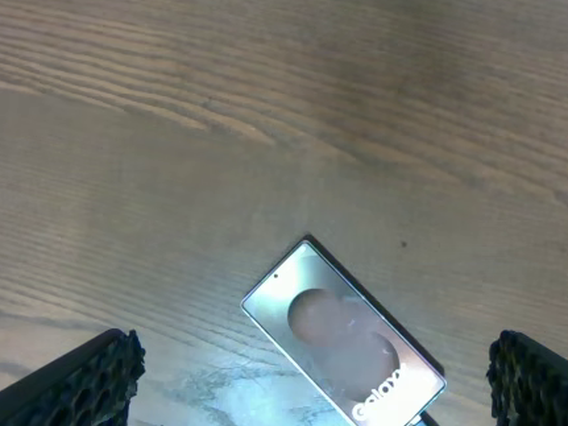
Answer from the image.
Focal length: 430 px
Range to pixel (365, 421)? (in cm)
34.0 centimeters.
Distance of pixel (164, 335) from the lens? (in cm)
36.6 centimeters.
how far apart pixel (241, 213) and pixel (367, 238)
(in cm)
10.8 centimeters.
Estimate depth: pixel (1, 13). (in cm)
40.5 centimeters.
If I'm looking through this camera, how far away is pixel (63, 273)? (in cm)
37.9 centimeters.
